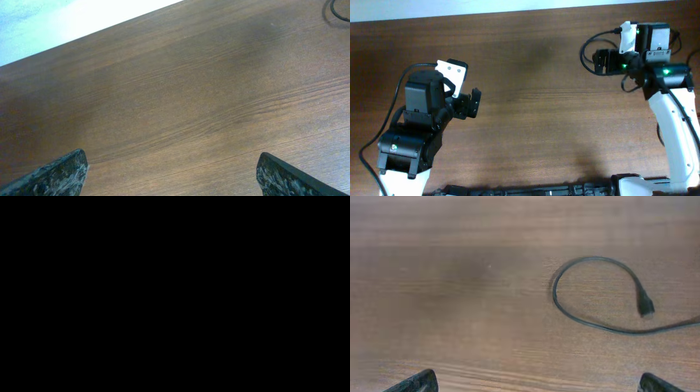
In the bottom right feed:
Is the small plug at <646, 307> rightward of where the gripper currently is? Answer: Yes
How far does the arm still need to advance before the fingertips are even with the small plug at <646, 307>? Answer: 24.6 centimetres
